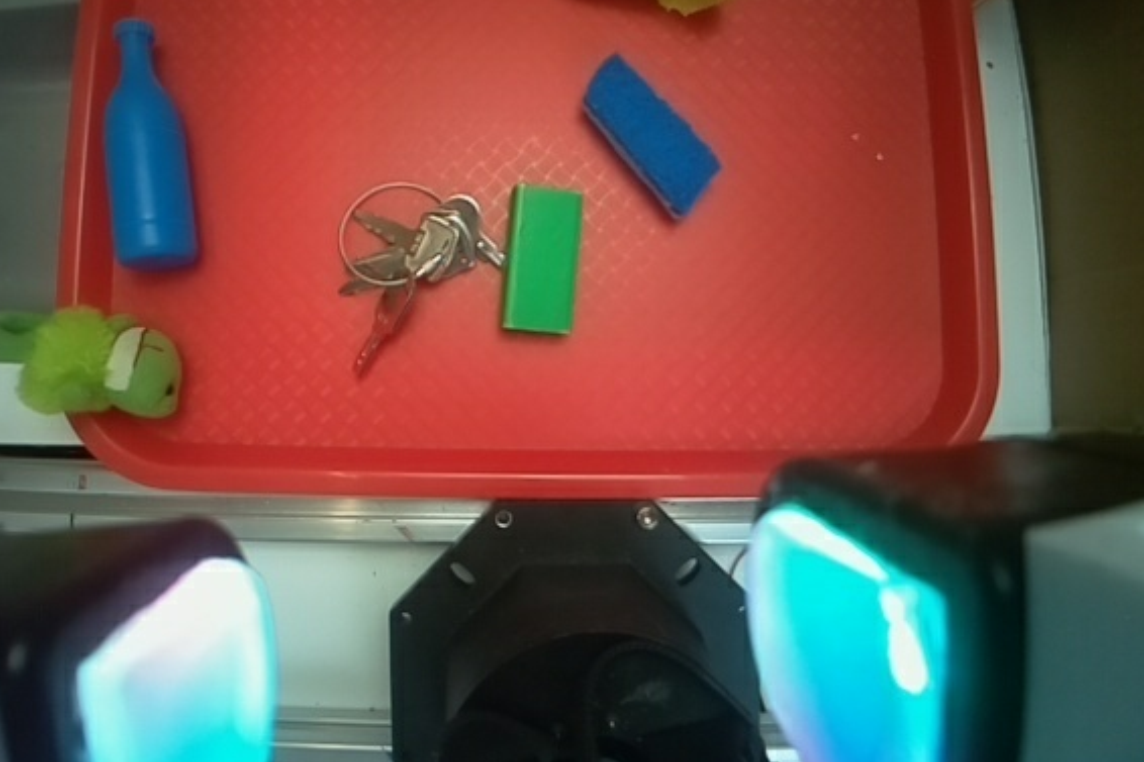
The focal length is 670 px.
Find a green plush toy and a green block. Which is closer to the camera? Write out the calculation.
Green plush toy: at (87, 366), depth ≈ 26.3 cm
Green block: at (544, 255), depth ≈ 29.6 cm
Depths: 26.3 < 29.6
Closer to the camera: green plush toy
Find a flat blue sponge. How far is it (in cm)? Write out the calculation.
Location: (651, 134)
Endpoints: (594, 76), (702, 194)
Size in pixels = √((702 - 594)² + (194 - 76)²) = 160 px
Physical size ≈ 7.2 cm
Distance = focal length × physical size / size in pixels = 670 × 7.2 / 160 = 30.1 cm
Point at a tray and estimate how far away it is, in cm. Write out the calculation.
Location: (752, 374)
Endpoints: (67, 163), (985, 163)
Size in pixels = 985 - 67 = 918 px
Physical size ≈ 42.5 cm
Distance = focal length × physical size / size in pixels = 670 × 42.5 / 918 = 31.0 cm
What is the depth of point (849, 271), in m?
0.313
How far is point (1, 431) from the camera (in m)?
0.302
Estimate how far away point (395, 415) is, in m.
0.299
